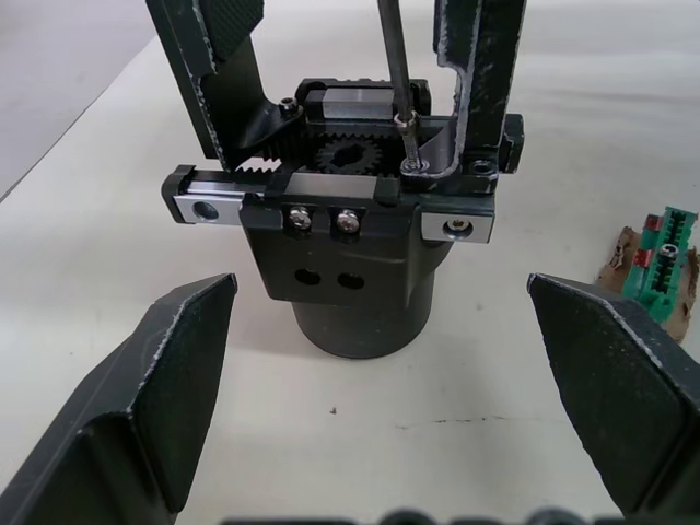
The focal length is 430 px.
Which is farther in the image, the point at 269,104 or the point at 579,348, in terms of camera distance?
the point at 269,104

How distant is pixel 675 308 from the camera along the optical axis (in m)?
0.132

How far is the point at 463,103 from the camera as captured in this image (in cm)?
7.7

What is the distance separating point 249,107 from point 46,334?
0.107 meters

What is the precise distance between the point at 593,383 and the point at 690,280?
0.093m

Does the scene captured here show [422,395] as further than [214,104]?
Yes

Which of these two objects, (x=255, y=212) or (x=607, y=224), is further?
(x=607, y=224)

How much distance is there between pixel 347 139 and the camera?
0.347ft

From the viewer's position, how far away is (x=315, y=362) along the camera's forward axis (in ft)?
0.429

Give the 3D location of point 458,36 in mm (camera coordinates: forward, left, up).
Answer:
(68, -18, 36)

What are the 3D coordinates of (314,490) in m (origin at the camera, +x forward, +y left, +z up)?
(0.106, 0.008, -0.057)

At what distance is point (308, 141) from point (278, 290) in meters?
0.038

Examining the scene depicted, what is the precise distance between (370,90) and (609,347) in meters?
0.077

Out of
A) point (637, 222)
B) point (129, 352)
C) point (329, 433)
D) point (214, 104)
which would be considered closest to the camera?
point (129, 352)

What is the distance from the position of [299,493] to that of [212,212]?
2.81 inches

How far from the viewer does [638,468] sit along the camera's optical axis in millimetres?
65

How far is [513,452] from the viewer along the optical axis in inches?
4.18

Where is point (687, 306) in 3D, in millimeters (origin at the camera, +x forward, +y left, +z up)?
(131, -105, -14)

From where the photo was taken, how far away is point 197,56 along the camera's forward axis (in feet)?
0.249

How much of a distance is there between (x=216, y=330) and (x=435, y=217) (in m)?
0.051

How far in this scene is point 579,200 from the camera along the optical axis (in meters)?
0.167

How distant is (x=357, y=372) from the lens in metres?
0.127

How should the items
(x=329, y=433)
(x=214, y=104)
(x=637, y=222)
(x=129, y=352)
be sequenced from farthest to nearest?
(x=637, y=222) > (x=329, y=433) > (x=214, y=104) > (x=129, y=352)
